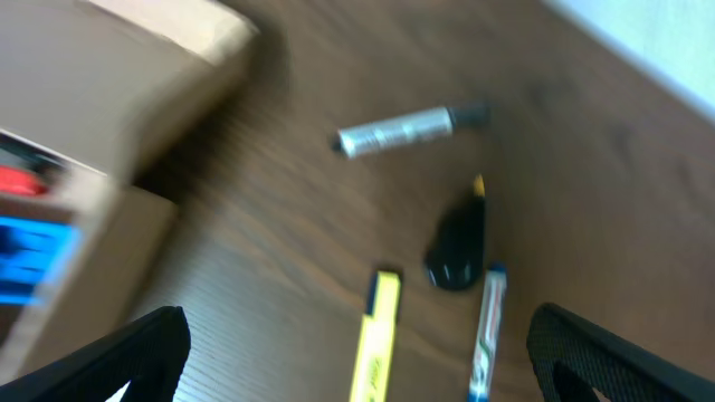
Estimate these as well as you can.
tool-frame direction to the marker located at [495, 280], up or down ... Down.
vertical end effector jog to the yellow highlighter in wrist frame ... Down 0.151 m.
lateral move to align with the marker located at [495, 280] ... Right 0.112 m.
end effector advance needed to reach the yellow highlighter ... 0.126 m.
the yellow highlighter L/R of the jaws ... Right.
